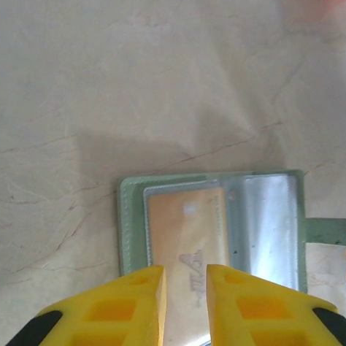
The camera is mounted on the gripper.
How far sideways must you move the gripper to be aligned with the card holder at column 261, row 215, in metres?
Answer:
Right by 0.053 m.
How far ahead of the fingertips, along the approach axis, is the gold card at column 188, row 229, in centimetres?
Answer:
6.5 cm.
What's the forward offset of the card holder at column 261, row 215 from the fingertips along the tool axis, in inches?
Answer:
3.8 in.
